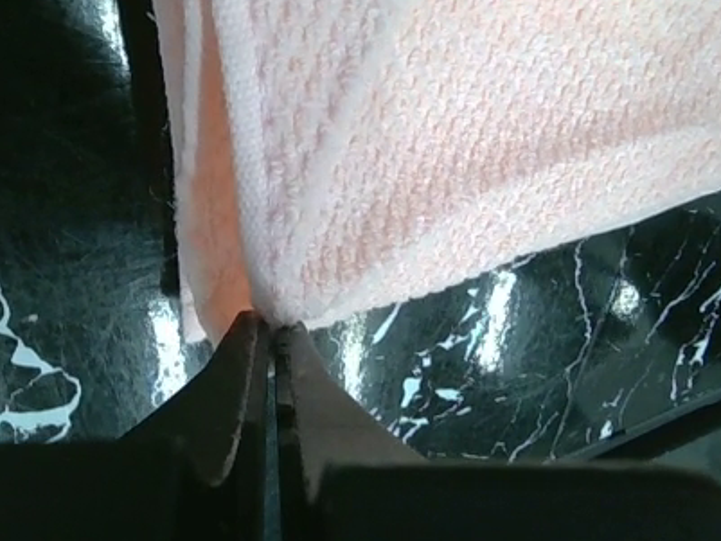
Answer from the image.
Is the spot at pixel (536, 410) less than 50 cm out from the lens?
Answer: Yes
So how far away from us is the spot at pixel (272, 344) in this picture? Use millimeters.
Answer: Around 124 mm
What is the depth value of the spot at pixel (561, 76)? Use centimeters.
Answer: Around 16.9 cm
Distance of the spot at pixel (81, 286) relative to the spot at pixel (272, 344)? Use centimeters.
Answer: Around 6.1 cm
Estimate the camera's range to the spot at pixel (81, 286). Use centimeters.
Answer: Around 15.8 cm
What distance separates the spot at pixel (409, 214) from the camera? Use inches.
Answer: Around 6.2 in
